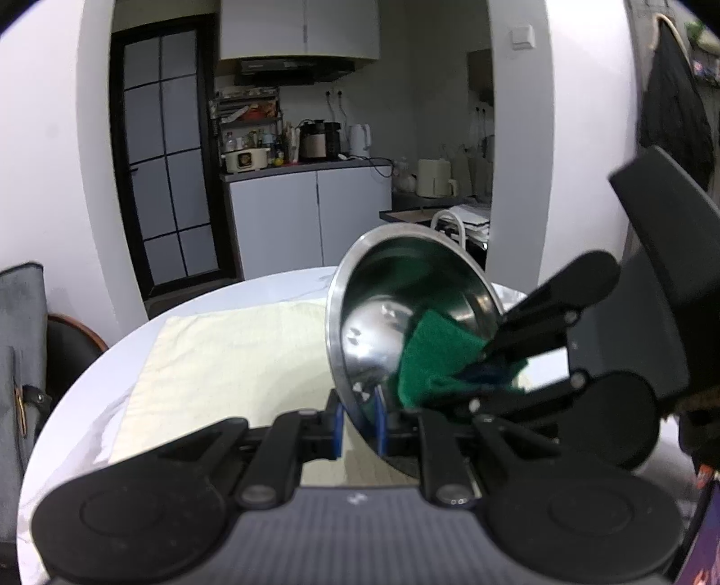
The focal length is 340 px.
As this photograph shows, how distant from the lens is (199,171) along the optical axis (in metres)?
1.827

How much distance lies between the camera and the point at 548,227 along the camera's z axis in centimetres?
89.3

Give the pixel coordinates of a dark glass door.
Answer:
(166,171)

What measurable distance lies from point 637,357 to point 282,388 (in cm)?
23.5

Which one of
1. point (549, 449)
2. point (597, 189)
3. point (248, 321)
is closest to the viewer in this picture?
point (549, 449)

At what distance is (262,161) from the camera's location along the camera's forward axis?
160.1 cm

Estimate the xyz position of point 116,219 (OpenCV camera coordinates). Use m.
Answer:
(-0.517, -0.214, 0.562)

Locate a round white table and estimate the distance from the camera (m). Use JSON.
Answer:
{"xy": [81, 396], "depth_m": 0.231}

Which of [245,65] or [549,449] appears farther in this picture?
[245,65]

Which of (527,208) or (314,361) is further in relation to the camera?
(527,208)

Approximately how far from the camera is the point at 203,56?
1.456 metres

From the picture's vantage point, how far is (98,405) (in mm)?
224

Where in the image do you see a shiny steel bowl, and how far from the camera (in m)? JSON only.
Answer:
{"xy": [396, 288], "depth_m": 0.218}

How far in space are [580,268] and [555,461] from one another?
0.140 meters

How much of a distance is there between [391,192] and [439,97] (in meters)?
0.928

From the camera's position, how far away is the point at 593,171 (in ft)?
2.864

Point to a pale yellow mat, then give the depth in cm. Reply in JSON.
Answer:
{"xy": [234, 360], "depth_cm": 28.4}

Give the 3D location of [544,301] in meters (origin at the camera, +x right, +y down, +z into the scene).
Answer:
(0.112, -0.010, 0.175)

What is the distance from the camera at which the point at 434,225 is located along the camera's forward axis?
1.218 metres

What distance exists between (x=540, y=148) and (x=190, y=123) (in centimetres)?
195.1

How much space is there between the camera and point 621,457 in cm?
9.0
